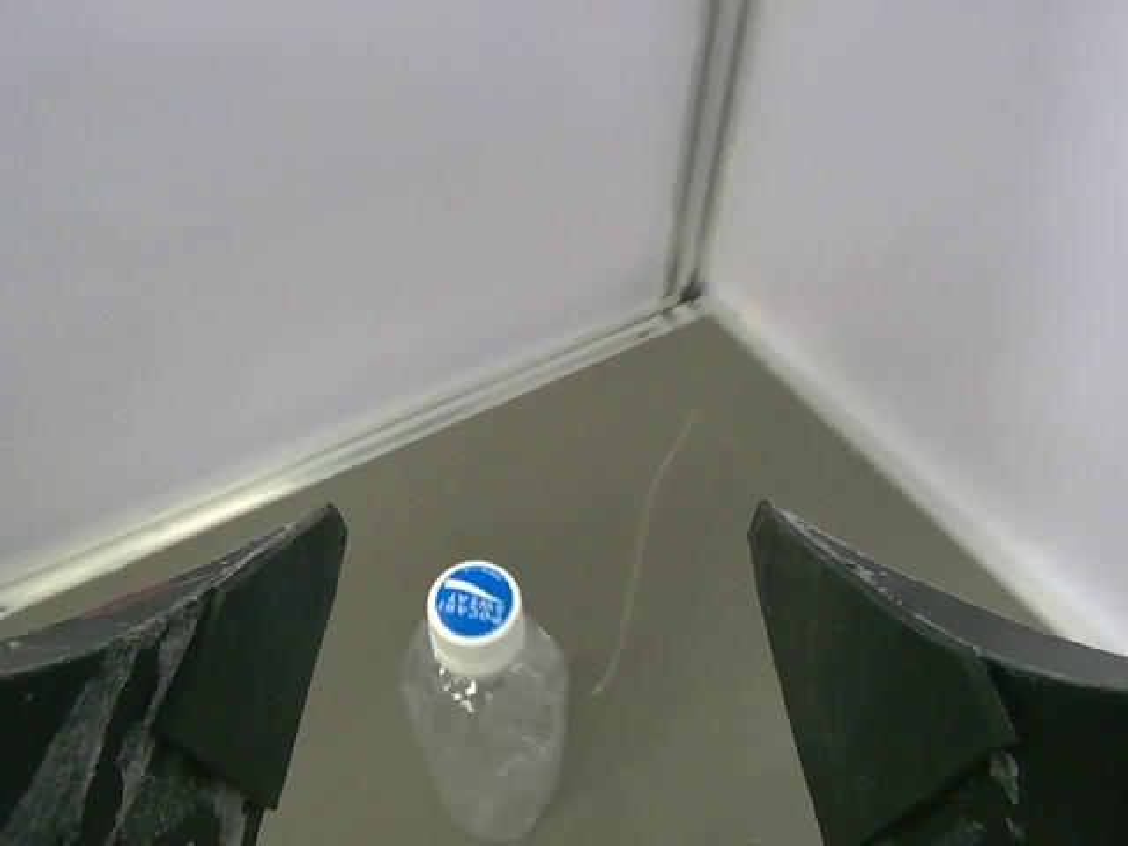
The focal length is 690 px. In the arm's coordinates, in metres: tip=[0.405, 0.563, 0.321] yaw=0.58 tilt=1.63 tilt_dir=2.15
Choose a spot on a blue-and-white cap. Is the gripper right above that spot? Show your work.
Blue-and-white cap: pixel (478, 605)
Going straight down, the gripper lands: below the picture
Error right in the picture ≈ -0.019 m
Error up in the picture ≈ 0.020 m
Picture right, in the arm's axes = (cos(yaw), sin(yaw)) = (cos(0.58), sin(0.58)) = (0.836, 0.548)
Picture up, in the arm's axes = (-sin(yaw), cos(yaw)) = (-0.548, 0.836)
Move = error right × picture right + error up × picture up = -0.019 × (0.836, 0.548) + 0.020 × (-0.548, 0.836) = (-0.027, 0.006) m
New position = tip + move = (0.405, 0.563) + (-0.027, 0.006) = (0.378, 0.569) m
Distance to move = √((-0.027)² + 0.006²) = 0.028 m
Lined up (within 0.02 m)? 0.028 ≥ 0.02, so no
